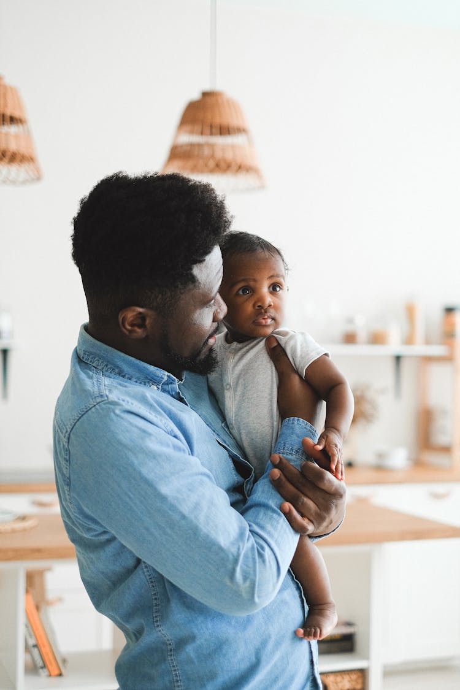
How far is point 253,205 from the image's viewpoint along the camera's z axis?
15.2 ft

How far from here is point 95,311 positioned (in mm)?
1078

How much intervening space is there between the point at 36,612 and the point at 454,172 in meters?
3.92

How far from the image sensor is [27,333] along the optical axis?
4.30 meters

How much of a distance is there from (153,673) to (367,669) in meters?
1.53

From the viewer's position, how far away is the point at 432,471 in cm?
445

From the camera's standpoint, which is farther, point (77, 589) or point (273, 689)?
point (77, 589)

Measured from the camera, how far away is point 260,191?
4605 mm

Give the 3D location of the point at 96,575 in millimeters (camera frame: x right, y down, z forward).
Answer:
(-185, 318, 1100)

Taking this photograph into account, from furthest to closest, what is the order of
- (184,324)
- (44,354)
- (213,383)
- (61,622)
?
(44,354), (61,622), (213,383), (184,324)

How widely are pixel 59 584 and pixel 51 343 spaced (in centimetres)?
136

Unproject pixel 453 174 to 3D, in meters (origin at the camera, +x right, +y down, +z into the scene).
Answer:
(1.42, -1.08, 5.04)

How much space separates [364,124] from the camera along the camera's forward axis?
486cm

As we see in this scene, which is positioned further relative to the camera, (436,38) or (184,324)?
(436,38)

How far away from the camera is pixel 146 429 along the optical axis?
0.97m

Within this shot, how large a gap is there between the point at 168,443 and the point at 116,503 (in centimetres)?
10

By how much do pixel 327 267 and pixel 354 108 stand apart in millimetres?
992

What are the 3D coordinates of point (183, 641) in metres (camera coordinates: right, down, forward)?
(-0.06, 0.39, 1.06)

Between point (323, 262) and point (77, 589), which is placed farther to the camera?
point (323, 262)

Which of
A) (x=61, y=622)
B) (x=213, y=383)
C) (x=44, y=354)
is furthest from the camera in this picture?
(x=44, y=354)

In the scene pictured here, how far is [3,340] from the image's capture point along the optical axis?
415 centimetres

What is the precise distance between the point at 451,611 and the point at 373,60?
10.6 feet

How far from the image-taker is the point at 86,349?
1.08m
